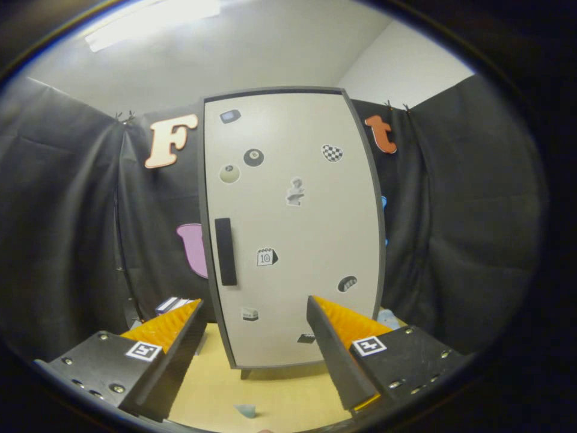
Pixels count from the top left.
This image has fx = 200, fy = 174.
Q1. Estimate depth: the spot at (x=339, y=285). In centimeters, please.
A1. 38.2 centimetres

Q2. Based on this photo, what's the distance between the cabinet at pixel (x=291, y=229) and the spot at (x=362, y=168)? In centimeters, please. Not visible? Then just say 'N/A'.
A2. 20.7 centimetres

